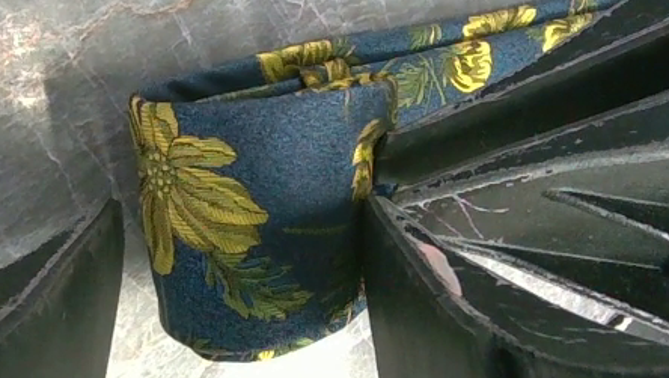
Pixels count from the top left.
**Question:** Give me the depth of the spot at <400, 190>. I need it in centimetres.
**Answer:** about 15.1 centimetres

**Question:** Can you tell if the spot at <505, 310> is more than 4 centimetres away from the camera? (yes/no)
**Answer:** yes

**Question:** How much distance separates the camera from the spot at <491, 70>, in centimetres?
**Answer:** about 23.0 centimetres

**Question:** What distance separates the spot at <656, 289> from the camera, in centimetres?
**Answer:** about 16.4 centimetres

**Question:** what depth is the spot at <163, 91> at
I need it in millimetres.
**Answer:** about 152 millimetres

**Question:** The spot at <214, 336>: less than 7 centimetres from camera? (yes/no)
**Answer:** no

